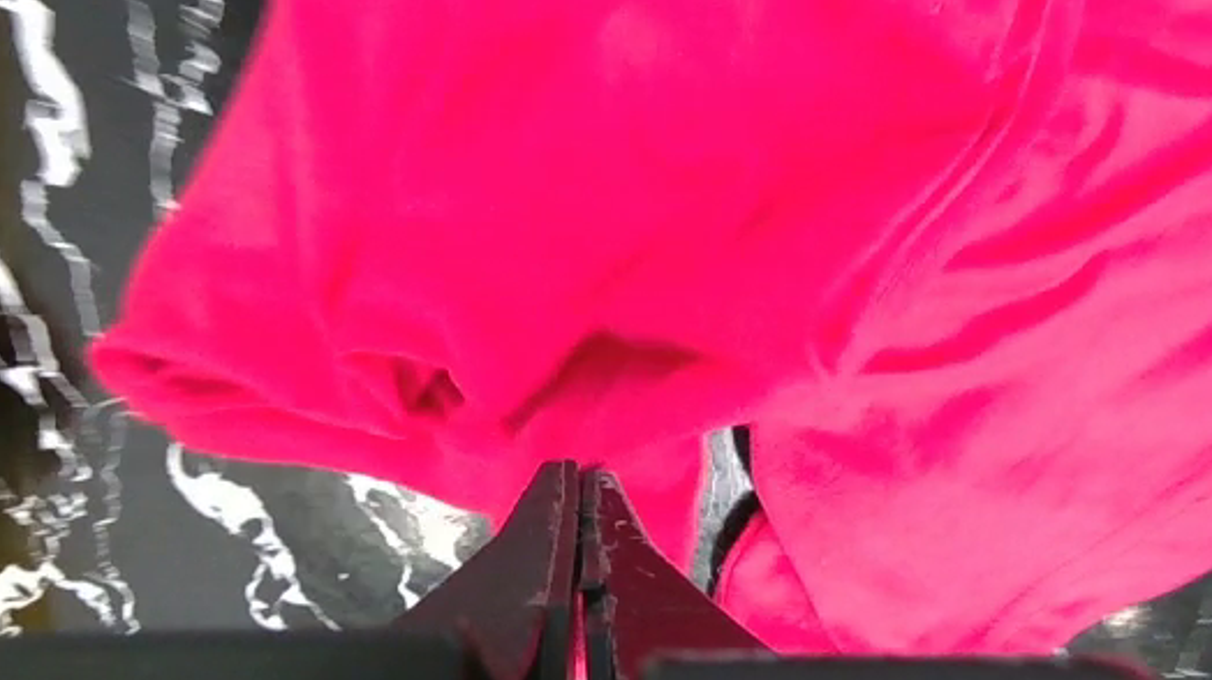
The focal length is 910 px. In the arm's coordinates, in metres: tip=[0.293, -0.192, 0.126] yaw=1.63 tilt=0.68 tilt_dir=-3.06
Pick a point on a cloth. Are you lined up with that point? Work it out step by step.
Cloth: pixel (893, 144)
Where the gripper would land if it went straight down: (595, 384)
Error right in the picture ≈ 0.075 m
Error up in the picture ≈ 0.064 m
Picture right, in the arm's axes = (cos(yaw), sin(yaw)) = (cos(1.63), sin(1.63)) = (-0.059, 0.998)
Picture up, in the arm's axes = (-sin(yaw), cos(yaw)) = (-0.998, -0.059)
Move = error right * picture right + error up * picture up = 0.075 * (-0.059, 0.998) + 0.064 * (-0.998, -0.059) = (-0.068, 0.071) m
Goal = tip + move = (0.293, -0.192) + (-0.068, 0.071) = (0.225, -0.121) m
Distance to move = sqrt((-0.068)^2 + 0.071^2) = 0.098 m
Lined up (within 0.02 m)? 0.098 >= 0.02, so no
